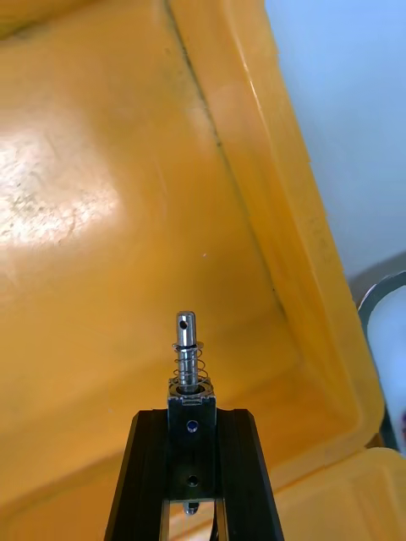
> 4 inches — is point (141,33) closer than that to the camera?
No.
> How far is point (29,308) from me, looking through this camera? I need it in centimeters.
Depth: 21.5 centimeters.
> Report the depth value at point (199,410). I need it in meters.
0.093 meters, roughly.
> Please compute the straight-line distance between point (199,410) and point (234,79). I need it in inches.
It's about 5.5 inches.
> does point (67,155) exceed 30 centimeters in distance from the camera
No.
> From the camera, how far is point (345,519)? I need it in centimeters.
Maybe 29.9 centimeters.
